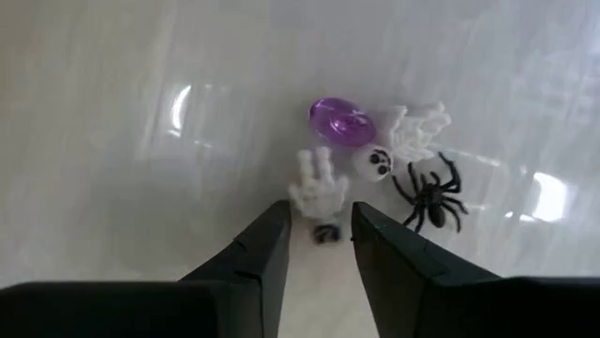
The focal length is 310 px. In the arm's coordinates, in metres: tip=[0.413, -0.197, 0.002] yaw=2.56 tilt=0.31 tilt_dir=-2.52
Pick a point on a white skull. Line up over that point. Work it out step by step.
White skull: pixel (377, 161)
Where the gripper would land: (326, 219)
Offset right in the image ≈ 0.015 m
Offset up in the image ≈ 0.022 m
Image right, in the arm's axes = (cos(yaw), sin(yaw)) = (cos(2.56), sin(2.56)) = (-0.836, 0.549)
Image up, in the arm's axes = (-sin(yaw), cos(yaw)) = (-0.549, -0.836)
Move = offset right · image right + offset up · image up = 0.015 · (-0.836, 0.549) + 0.022 · (-0.549, -0.836) = (-0.025, -0.010) m
New position = tip + move = (0.413, -0.197) + (-0.025, -0.010) = (0.388, -0.207) m
Distance to move = √((-0.025)² + (-0.010)²) = 0.027 m
Lined up before moving (within 0.02 m)? 0.027 ≥ 0.02, so no
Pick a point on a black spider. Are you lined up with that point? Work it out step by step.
Black spider: pixel (428, 199)
Where the gripper would land: (326, 219)
Offset right in the image ≈ 0.037 m
Offset up in the image ≈ 0.008 m
Image right, in the arm's axes = (cos(yaw), sin(yaw)) = (cos(2.56), sin(2.56)) = (-0.836, 0.549)
Image up, in the arm's axes = (-sin(yaw), cos(yaw)) = (-0.549, -0.836)
Move = offset right · image right + offset up · image up = 0.037 · (-0.836, 0.549) + 0.008 · (-0.549, -0.836) = (-0.035, 0.014) m
New position = tip + move = (0.413, -0.197) + (-0.035, 0.014) = (0.378, -0.183) m
Distance to move = √((-0.035)² + 0.014²) = 0.038 m
Lined up (within 0.02 m)? 0.038 ≥ 0.02, so no
